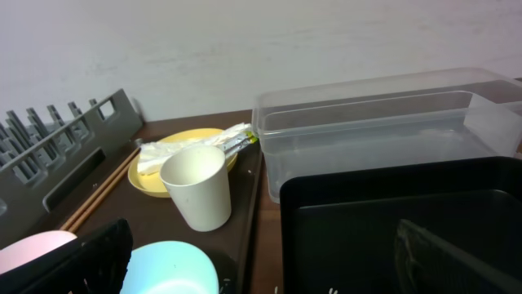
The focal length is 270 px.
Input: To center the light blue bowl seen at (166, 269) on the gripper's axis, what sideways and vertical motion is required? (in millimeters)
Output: 90 mm left, then 143 mm down.
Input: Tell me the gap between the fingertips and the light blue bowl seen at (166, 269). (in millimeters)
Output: Approximately 201 mm.
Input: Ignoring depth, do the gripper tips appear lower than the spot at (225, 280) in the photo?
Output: No.
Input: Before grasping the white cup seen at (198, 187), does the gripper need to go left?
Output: Yes.
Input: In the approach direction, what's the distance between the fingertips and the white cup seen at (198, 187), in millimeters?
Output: Approximately 155 mm.
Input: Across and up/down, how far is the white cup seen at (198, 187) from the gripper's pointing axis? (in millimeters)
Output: 62 mm left, then 79 mm down.
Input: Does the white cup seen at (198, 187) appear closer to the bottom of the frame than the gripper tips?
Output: No.
